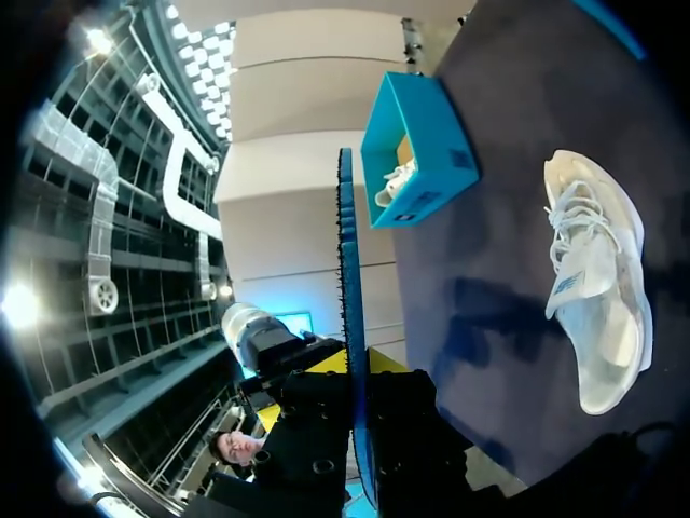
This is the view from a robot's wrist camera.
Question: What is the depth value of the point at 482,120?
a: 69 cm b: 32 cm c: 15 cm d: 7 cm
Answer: b

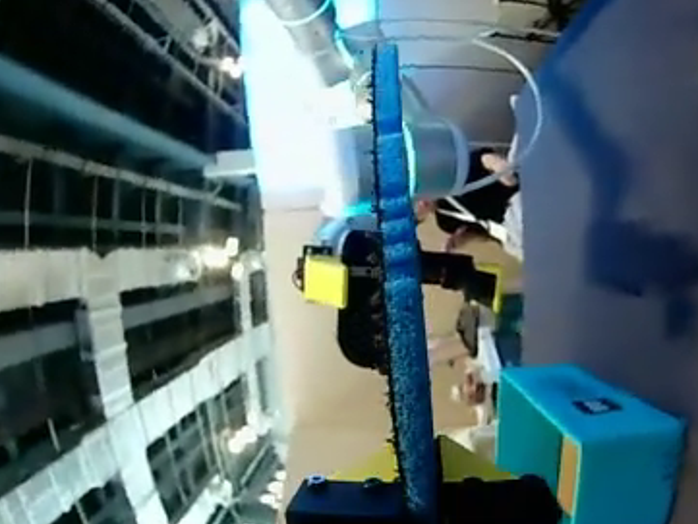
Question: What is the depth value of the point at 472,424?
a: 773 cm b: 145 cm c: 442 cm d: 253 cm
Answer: d

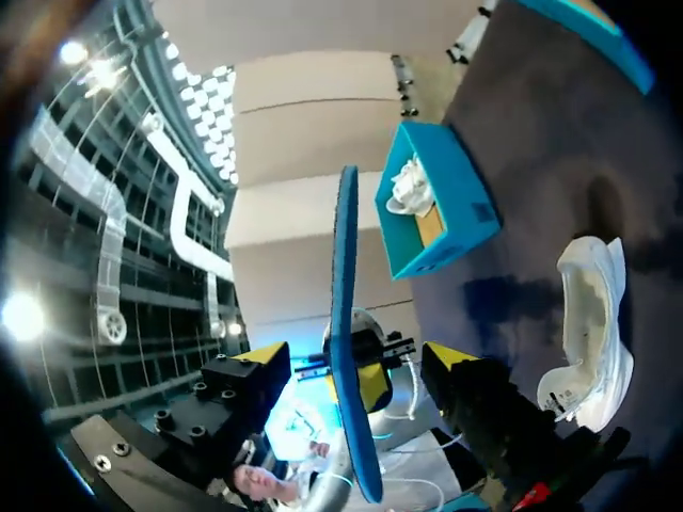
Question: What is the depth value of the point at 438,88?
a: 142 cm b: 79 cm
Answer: a

